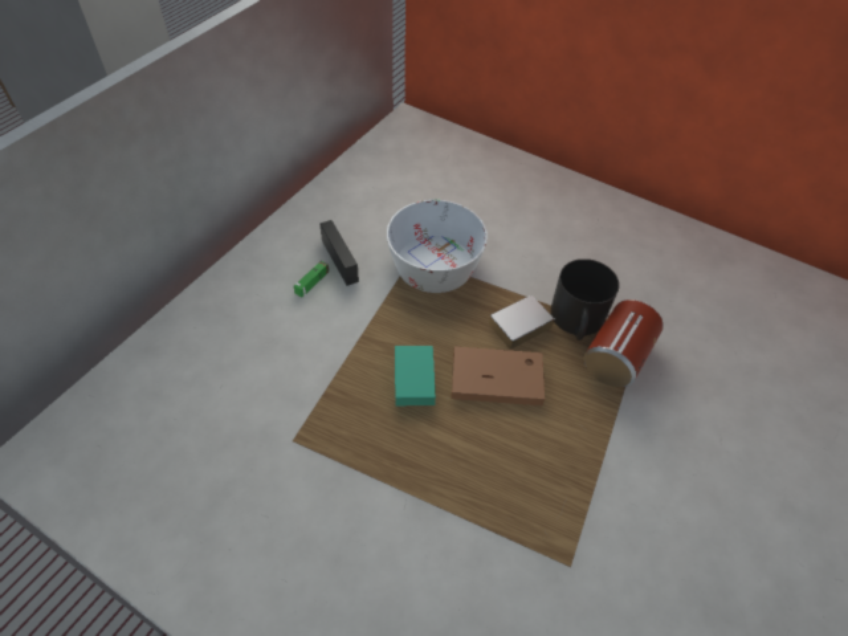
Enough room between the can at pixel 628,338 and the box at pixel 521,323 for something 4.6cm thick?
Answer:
Yes
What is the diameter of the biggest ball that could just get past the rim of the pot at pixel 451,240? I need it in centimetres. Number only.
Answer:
14.9
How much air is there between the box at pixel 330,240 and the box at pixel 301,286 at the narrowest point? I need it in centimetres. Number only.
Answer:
1.3
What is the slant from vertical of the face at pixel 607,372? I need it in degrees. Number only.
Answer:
0
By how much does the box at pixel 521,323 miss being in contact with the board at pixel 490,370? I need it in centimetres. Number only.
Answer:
1.3
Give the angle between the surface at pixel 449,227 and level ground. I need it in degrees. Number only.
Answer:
75
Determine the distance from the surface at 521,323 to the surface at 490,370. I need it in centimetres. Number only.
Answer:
9.2
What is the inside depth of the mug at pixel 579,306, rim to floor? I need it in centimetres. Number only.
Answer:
7.3
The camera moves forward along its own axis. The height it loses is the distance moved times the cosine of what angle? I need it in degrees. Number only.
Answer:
38
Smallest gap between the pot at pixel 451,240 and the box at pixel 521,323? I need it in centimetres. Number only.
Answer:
7.5
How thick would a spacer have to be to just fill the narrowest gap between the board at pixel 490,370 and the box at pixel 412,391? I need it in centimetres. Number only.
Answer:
2.3
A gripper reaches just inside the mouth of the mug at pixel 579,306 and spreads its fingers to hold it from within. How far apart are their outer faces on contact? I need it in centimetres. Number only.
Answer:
8.2
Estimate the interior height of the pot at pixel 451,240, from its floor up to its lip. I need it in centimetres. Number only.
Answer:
6.4
